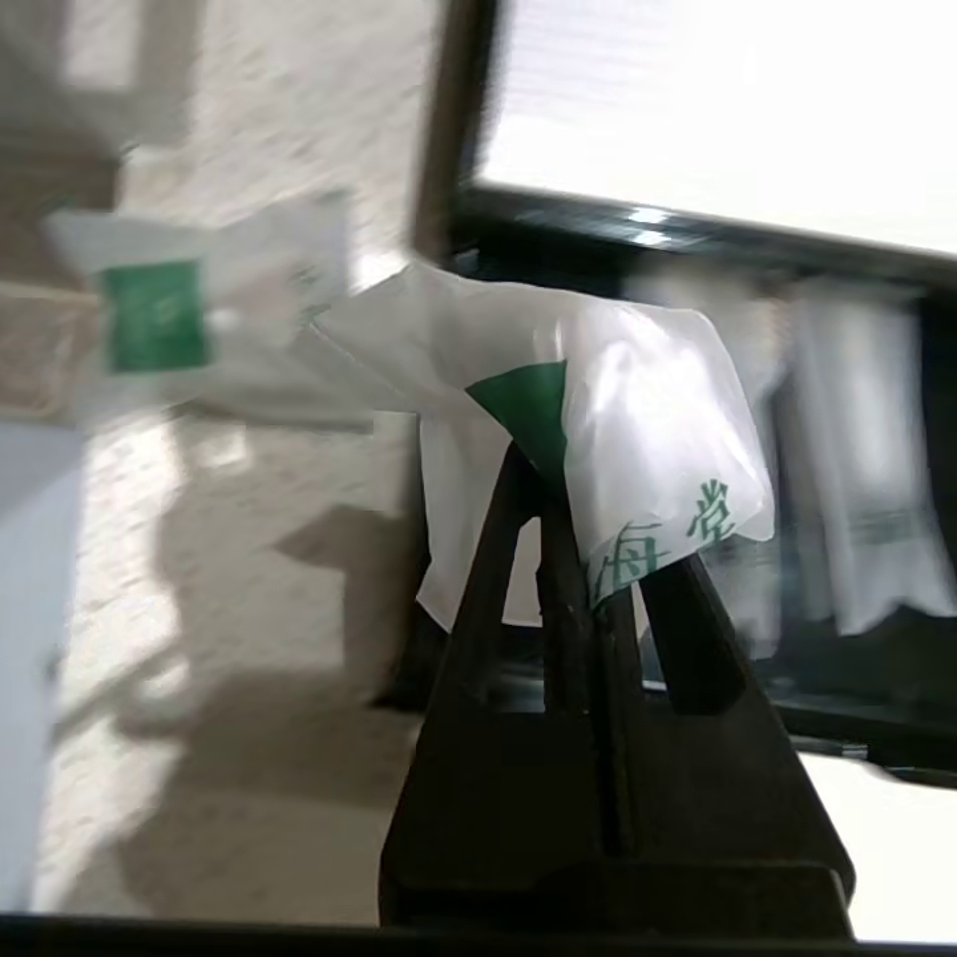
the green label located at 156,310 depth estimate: 261 millimeters
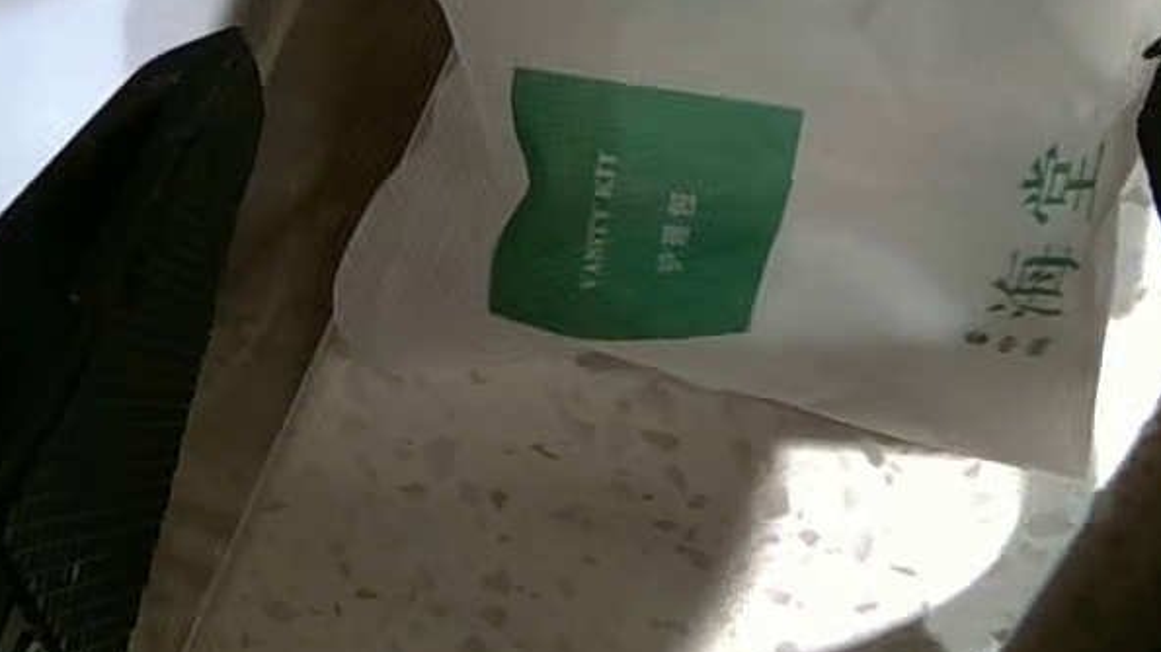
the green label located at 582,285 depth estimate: 151 millimeters
